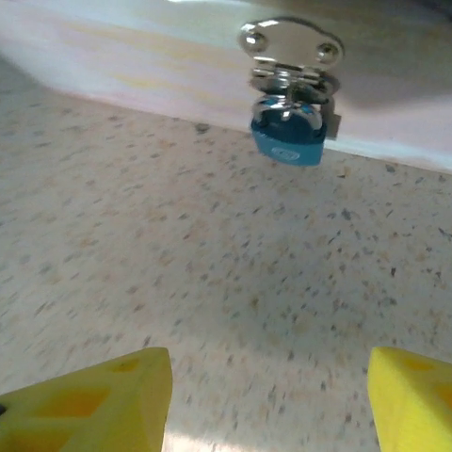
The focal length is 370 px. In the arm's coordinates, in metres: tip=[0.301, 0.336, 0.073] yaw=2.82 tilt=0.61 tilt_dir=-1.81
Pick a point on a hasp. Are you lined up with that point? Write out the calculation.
Hasp: at (291, 42)
Going straight down, the gripper lands at: (277, 336)
Error right in the picture ≈ 0.007 m
Error up in the picture ≈ 0.073 m
Picture right, in the arm's axes = (cos(yaw), sin(yaw)) = (cos(2.82), sin(2.82)) = (-0.949, 0.316)
Picture up, in the arm's axes = (-sin(yaw), cos(yaw)) = (-0.316, -0.949)
Move = error right × picture right + error up × picture up = 0.007 × (-0.949, 0.316) + 0.073 × (-0.316, -0.949) = (-0.030, -0.067) m
Goal = tip + move = (0.301, 0.336) + (-0.030, -0.067) = (0.271, 0.269) m
Distance to move = √((-0.030)² + (-0.067)²) = 0.073 m
Lined up (within 0.02 m)? 0.073 ≥ 0.02, so no
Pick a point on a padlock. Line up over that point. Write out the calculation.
Padlock: at (289, 133)
Going straight down, the gripper lands at: (277, 336)
Error right in the picture ≈ 0.006 m
Error up in the picture ≈ 0.067 m
Picture right, in the arm's axes = (cos(yaw), sin(yaw)) = (cos(2.82), sin(2.82)) = (-0.949, 0.316)
Picture up, in the arm's axes = (-sin(yaw), cos(yaw)) = (-0.316, -0.949)
Move = error right × picture right + error up × picture up = 0.006 × (-0.949, 0.316) + 0.067 × (-0.316, -0.949) = (-0.027, -0.062) m
Goal = tip + move = (0.301, 0.336) + (-0.027, -0.062) = (0.274, 0.274) m
Distance to move = √((-0.027)² + (-0.062)²) = 0.068 m
Lined up already (within 0.02 m)? 0.068 ≥ 0.02, so no
